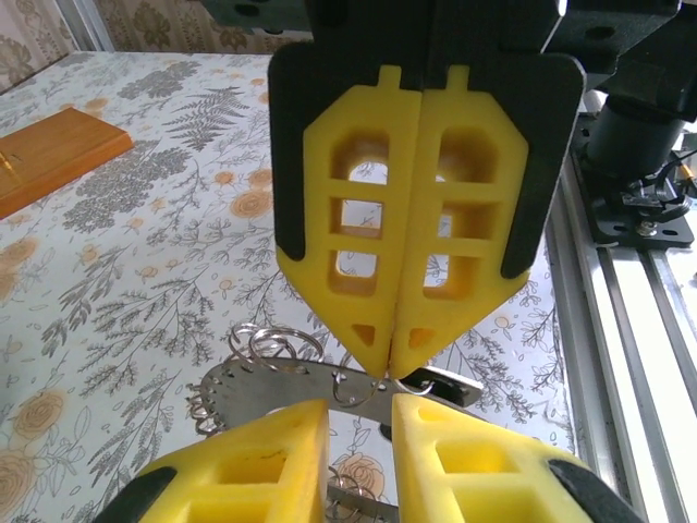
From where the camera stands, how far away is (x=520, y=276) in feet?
0.27

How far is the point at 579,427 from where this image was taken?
236mm

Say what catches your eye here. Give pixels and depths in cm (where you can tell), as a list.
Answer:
- wire coils (272, 342)
- worktop (131, 272): 33.7 cm
- keyring (254, 352)

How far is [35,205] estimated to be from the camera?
0.41m

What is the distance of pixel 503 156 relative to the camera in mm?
73

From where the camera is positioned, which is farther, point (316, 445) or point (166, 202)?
point (166, 202)

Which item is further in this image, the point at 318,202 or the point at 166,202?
the point at 166,202

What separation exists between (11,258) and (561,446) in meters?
0.43

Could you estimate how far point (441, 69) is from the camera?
0.07 meters

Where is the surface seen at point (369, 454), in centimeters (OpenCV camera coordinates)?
(1.0, 10.5, 23.1)

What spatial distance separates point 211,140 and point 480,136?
0.45 meters

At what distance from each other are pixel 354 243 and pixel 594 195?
344 millimetres

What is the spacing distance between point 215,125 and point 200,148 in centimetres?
4.9

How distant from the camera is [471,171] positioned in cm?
8.1

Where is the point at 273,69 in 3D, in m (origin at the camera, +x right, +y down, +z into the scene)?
(-0.013, -0.032, 0.070)

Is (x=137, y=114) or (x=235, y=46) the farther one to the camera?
(x=235, y=46)

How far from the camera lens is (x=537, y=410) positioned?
9.57 inches

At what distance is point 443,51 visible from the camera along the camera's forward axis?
0.07m
